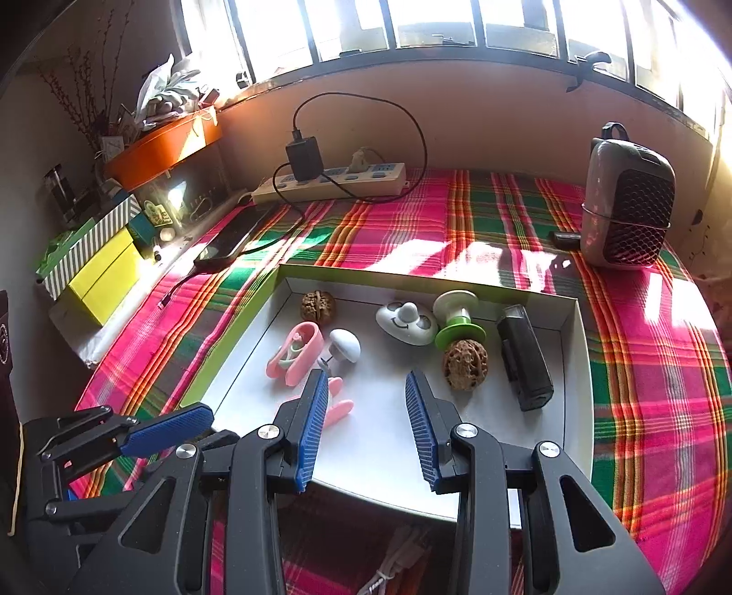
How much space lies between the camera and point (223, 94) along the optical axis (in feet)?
1.29

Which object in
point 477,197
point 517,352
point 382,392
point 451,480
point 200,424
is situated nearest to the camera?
point 451,480

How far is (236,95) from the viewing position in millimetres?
416

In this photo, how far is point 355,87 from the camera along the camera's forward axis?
363 millimetres

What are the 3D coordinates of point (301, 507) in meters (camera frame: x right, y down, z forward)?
(-0.037, 0.118, 0.133)

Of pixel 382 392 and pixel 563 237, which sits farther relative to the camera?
pixel 563 237

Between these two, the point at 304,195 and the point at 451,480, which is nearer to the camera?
the point at 451,480

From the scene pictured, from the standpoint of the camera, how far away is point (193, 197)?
1.484ft

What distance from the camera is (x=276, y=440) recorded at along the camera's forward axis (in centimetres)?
7.4

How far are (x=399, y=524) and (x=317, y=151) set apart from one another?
47.6 centimetres

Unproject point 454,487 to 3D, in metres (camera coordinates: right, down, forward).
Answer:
(0.026, 0.051, 0.065)

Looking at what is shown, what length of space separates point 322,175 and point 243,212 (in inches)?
5.85

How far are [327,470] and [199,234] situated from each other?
471mm

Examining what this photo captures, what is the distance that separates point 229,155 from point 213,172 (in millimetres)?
60

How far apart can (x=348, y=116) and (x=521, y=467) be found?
51.6 cm

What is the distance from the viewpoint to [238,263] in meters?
0.32

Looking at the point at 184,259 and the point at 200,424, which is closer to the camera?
the point at 200,424

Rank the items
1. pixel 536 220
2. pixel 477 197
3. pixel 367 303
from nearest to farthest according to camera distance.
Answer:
1. pixel 367 303
2. pixel 536 220
3. pixel 477 197

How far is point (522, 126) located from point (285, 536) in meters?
0.56

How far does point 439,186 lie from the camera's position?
1.241 ft

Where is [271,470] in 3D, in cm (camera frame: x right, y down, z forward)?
(-2.6, 4.5, 6.6)

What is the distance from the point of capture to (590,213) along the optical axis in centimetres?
18.8

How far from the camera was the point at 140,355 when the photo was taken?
0.25 meters
